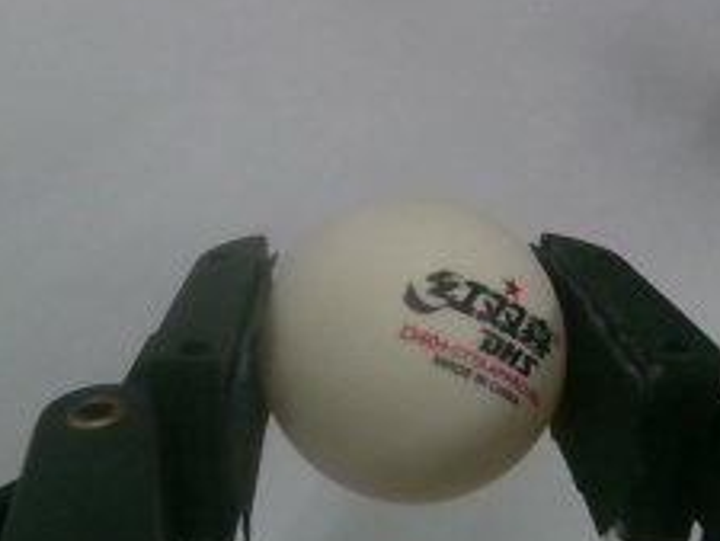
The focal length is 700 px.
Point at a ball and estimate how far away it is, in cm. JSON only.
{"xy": [414, 347], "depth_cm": 7.0}
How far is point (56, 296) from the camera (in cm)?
20.3
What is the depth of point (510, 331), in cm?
7.2
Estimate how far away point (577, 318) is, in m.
0.08
